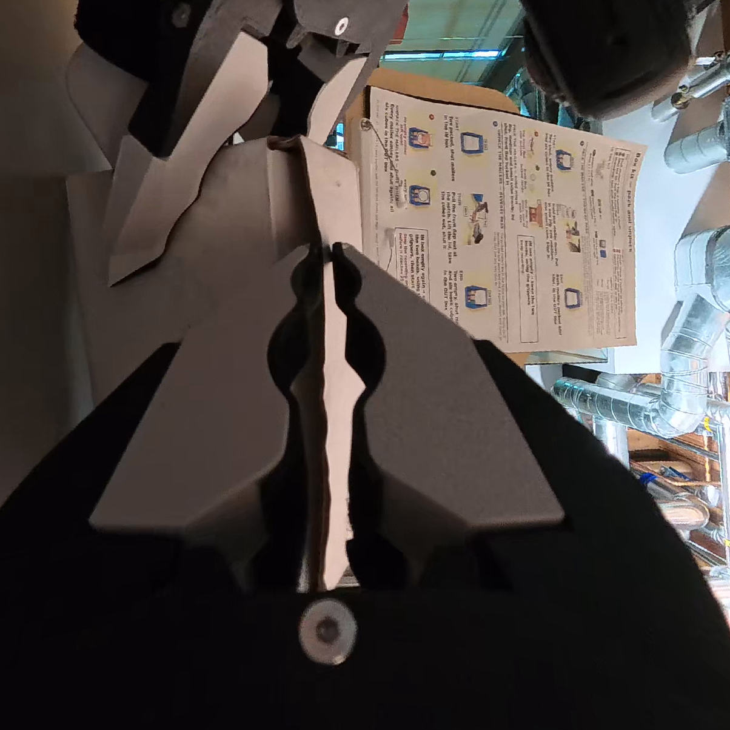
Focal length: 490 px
Looking through the camera, the instruction sheet at (508, 219) is about 22 in away.
Looking through the camera, the box at (335, 415) is about 6 in away.
Looking through the camera, point (337, 242) is about 6 in away.
Looking through the camera, point (48, 317) is about 7 in away.
Looking through the camera, point (352, 0) is about 5 in away.
